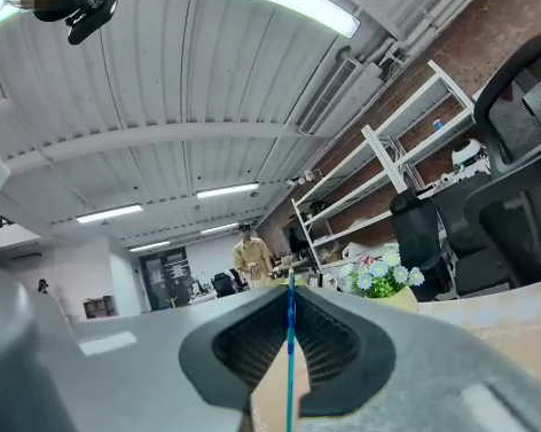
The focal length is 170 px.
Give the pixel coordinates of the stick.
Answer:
(290, 359)

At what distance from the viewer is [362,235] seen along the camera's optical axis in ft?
8.208

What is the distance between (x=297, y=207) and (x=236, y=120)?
182.9cm

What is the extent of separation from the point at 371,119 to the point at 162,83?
105.95 inches

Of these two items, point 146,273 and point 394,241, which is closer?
point 394,241

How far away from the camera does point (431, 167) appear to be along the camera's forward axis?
1473 mm

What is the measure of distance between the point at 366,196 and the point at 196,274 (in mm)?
4974

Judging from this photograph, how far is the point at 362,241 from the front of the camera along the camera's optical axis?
8.277 feet

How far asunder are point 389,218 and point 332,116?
1.666 meters

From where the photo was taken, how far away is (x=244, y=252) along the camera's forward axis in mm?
2489

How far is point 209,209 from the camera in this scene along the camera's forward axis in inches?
179.64

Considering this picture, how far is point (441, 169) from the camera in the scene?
1.366 meters

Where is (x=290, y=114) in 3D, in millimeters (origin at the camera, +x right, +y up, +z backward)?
(269, 1515, -2300)

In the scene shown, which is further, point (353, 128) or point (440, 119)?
point (353, 128)

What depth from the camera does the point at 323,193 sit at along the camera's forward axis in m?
3.019

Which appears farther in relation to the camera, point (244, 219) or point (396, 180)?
point (244, 219)

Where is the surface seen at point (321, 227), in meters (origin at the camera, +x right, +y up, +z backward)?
(1.015, -0.239, -3.359)

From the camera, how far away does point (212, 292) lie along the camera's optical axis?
374.2 cm
